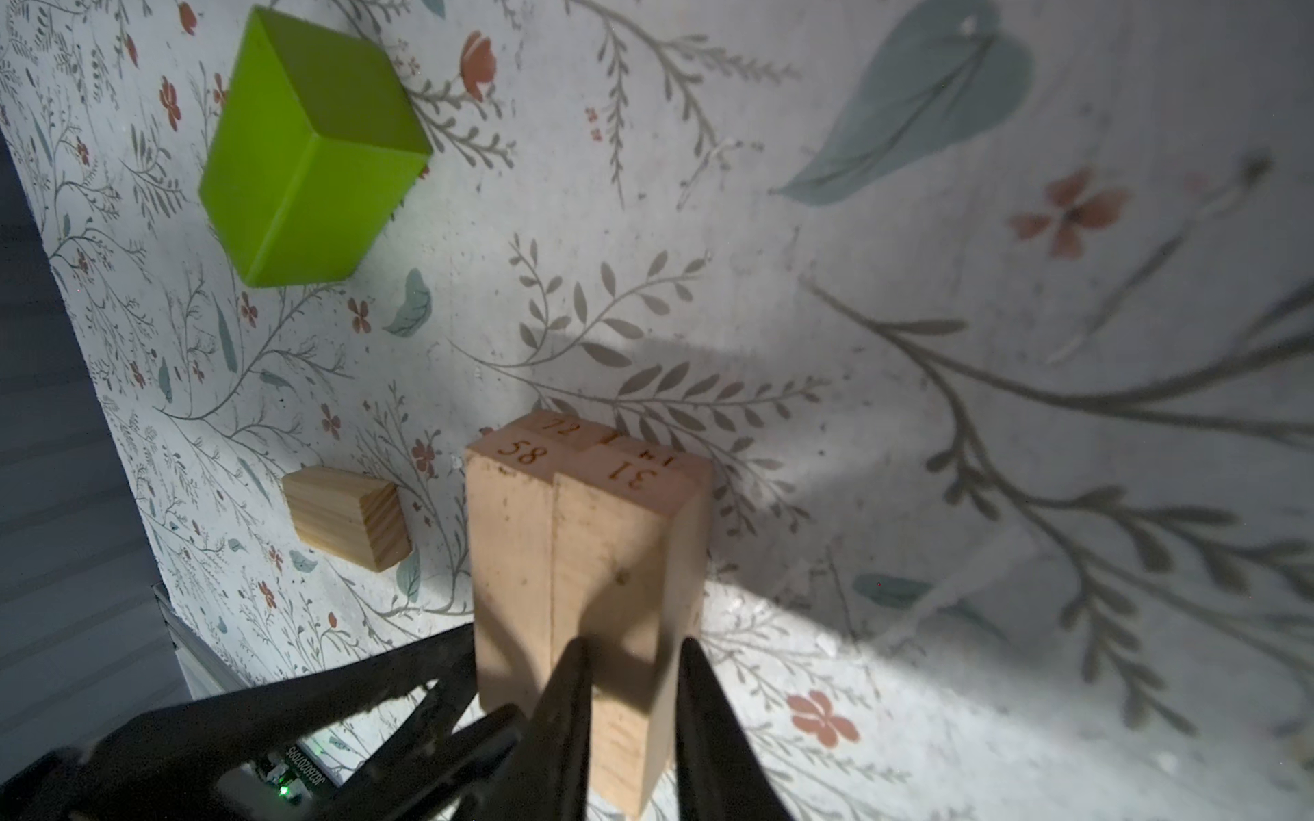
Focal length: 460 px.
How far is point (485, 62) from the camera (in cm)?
10.4
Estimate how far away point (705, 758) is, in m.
0.068
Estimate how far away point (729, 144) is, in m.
0.083
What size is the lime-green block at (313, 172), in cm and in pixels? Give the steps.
Actual size ≈ 6.5 cm
Edge pixels: (280, 285), (354, 38)
Size in the image = √((354 − 280)² + (285 − 38)²) = 258 px
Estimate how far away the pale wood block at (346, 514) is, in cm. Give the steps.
Actual size ≈ 3.2 cm
Edge pixels: (336, 555), (357, 473)
Size in the image = √((357 − 336)² + (555 − 473)²) = 85 px
Depth = focal length × actual size ÷ size in the image = 460 × 3.2 ÷ 85 = 17.3 cm
